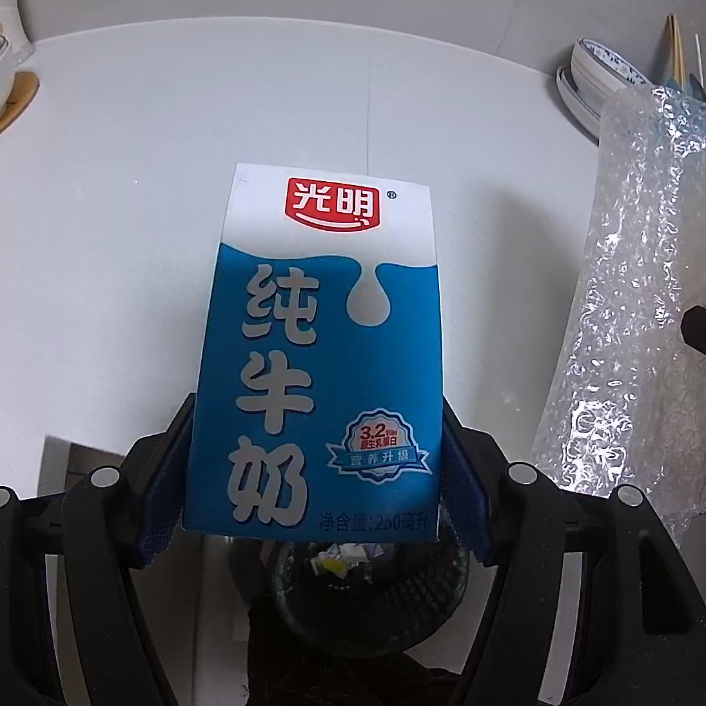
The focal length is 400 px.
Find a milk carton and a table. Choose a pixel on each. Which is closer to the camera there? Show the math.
Milk carton: at (315, 357), depth ≈ 9.7 cm
Table: at (89, 240), depth ≈ 18.7 cm
Compare the depths: 9.7 < 18.7
Closer to the camera: milk carton
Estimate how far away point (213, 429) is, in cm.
8.8
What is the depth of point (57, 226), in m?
0.190
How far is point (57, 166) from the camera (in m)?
0.211
